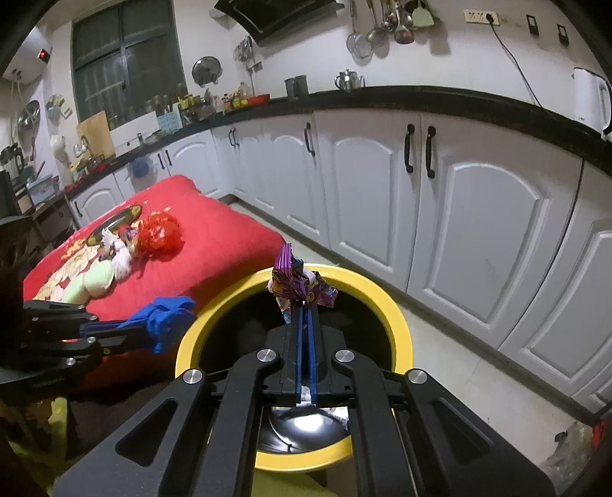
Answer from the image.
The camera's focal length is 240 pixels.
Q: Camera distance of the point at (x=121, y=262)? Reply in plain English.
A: I'd estimate 28.4 centimeters.
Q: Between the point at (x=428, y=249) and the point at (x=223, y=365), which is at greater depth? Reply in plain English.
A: The point at (x=428, y=249) is farther.
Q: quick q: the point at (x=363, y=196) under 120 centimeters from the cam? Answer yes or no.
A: Yes.
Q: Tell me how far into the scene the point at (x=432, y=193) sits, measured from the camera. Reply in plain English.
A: Estimated at 50.6 centimeters.
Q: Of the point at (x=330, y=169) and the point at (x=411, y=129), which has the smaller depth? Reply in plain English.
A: The point at (x=411, y=129), I think.
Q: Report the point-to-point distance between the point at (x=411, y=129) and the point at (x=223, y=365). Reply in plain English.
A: Somewhere around 60.6 centimeters.
